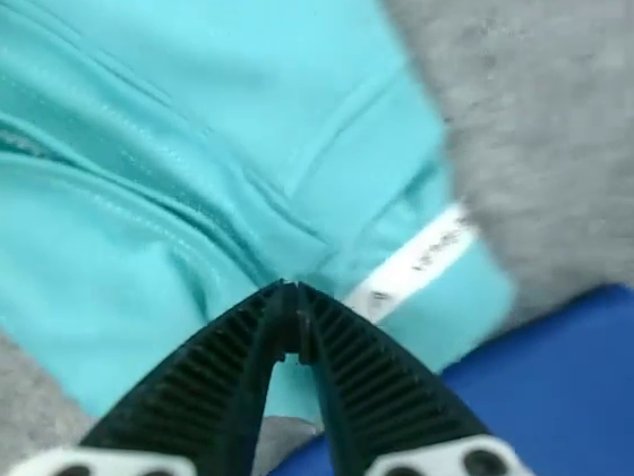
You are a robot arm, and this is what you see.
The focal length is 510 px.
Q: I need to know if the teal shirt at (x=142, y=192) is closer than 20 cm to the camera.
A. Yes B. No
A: A.
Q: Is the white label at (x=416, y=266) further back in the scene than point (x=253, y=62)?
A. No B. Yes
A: B.
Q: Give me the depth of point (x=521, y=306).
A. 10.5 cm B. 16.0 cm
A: B.
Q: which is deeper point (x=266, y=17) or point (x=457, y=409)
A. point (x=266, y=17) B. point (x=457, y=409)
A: A.
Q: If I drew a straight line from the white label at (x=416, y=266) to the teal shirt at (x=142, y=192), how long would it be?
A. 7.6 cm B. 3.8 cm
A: A.
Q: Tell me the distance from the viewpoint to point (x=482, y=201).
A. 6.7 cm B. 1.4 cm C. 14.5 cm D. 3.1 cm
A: C.
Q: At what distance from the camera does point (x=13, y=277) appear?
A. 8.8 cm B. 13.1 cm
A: B.
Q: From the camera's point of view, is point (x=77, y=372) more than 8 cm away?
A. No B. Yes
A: B.
